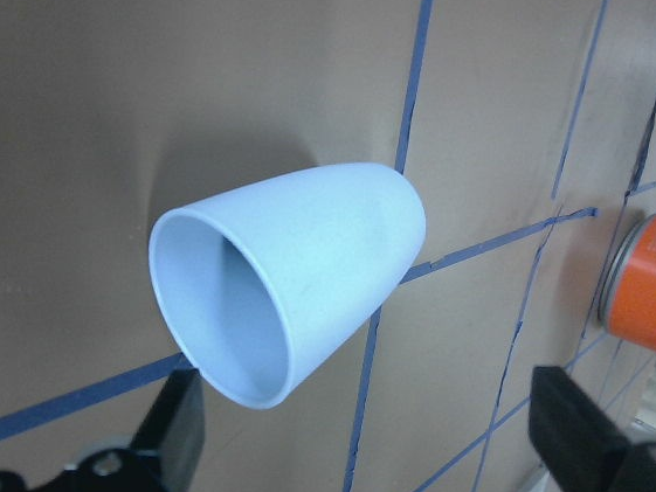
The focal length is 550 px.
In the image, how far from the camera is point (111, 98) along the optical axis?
0.18m

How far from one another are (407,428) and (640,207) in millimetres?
498

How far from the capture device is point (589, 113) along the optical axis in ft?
1.61

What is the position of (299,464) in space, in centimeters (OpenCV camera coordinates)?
(-1.8, 13.7, 34.3)

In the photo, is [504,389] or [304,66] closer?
[304,66]

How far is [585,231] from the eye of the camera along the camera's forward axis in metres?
0.60

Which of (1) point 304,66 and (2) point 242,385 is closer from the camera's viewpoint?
(2) point 242,385

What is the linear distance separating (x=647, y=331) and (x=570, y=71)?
0.43 metres

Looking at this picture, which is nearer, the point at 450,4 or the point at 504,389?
the point at 450,4

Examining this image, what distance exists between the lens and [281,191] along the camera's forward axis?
0.19 m

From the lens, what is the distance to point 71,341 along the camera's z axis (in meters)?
0.20

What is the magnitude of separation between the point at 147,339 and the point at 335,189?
101mm

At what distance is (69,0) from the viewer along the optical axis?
16.5 centimetres

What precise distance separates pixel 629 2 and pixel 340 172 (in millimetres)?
407

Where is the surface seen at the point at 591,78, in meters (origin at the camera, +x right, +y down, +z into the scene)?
(0.225, -0.143, 0.467)

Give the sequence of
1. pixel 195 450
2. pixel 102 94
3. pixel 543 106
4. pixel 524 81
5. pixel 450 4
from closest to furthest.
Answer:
pixel 195 450
pixel 102 94
pixel 450 4
pixel 524 81
pixel 543 106

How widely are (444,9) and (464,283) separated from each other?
208 millimetres

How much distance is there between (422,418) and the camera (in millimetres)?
456

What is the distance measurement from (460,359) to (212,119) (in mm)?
334

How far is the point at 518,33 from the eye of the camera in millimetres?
357

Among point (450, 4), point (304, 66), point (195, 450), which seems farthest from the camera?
point (450, 4)

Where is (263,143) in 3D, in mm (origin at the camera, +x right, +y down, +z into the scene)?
(-28, -45, 237)

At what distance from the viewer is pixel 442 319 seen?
41.9 centimetres
